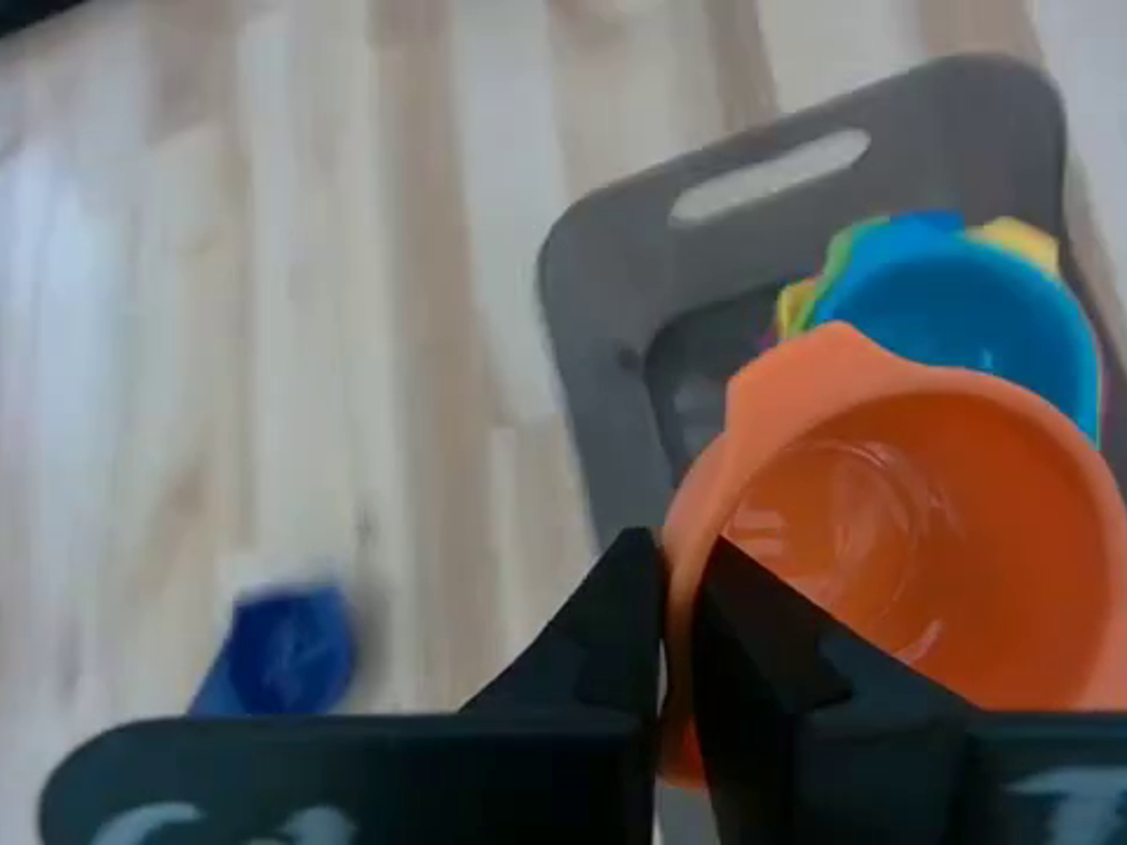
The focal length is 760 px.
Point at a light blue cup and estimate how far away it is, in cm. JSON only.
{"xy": [935, 292], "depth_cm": 18.8}
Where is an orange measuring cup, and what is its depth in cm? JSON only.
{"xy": [895, 477], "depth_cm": 12.6}
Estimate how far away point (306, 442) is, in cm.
31.7
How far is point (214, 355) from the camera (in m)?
0.342
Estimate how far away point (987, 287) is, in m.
0.184
